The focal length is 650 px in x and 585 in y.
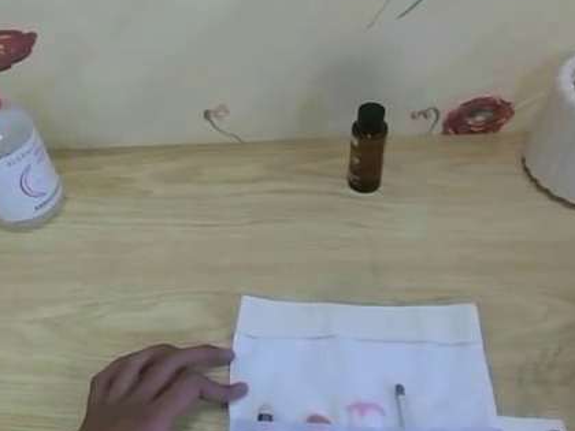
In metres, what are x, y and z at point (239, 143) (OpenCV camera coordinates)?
(-0.053, -0.086, 0.690)

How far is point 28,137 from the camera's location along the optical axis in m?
0.555

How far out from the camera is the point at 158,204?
638 millimetres

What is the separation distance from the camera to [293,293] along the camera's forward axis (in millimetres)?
562

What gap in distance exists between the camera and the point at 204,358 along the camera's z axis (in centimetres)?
49.4

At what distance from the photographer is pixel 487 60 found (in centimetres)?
61.4

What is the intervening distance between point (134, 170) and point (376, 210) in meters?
0.254

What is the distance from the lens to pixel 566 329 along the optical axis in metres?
0.534

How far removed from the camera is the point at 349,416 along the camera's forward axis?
1.580ft

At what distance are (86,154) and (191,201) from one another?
14.6 cm

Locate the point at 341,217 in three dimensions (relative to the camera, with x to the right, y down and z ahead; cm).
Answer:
(4.9, 0.2, 61.9)

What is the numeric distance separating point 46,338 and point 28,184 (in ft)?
0.508

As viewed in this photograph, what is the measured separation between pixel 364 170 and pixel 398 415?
0.245 meters

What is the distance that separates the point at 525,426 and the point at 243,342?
20.8 centimetres

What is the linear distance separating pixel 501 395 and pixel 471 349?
0.039 meters

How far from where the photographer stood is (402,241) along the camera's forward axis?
60.1 centimetres

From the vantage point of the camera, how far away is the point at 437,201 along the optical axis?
0.630 m

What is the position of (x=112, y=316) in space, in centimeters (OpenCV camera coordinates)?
(-15.2, 9.7, 55.0)
